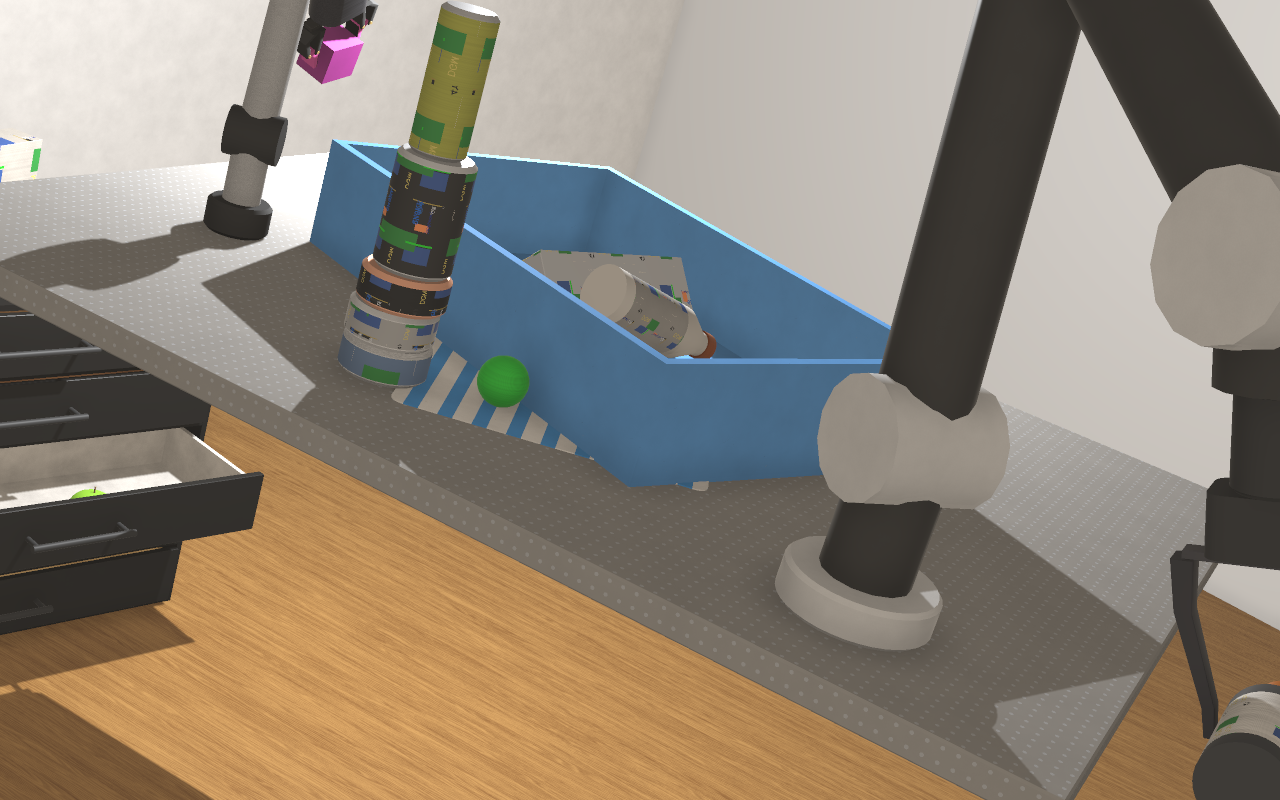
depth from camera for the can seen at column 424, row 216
1.53m.
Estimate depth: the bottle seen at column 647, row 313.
1.66m.
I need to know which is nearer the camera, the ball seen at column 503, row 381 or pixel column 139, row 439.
The ball seen at column 503, row 381.
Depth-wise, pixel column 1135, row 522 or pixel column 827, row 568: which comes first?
Pixel column 827, row 568.
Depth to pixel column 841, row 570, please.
1.38m.
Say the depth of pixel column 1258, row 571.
4.37m.
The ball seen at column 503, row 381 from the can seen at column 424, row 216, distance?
0.17m.
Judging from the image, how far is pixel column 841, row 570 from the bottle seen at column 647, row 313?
0.39m.
